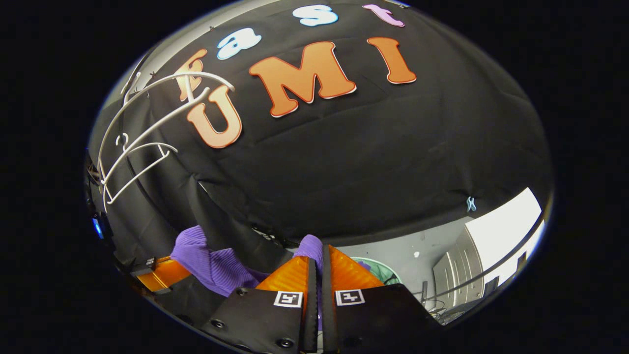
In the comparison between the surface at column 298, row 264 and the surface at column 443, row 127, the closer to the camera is the surface at column 298, row 264.
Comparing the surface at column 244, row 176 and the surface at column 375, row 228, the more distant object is the surface at column 375, row 228.
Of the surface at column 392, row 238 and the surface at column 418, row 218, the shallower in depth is the surface at column 418, row 218.
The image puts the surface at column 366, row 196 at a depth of 90.6 centimeters.
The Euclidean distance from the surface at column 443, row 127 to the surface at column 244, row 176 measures 116.1 centimeters.
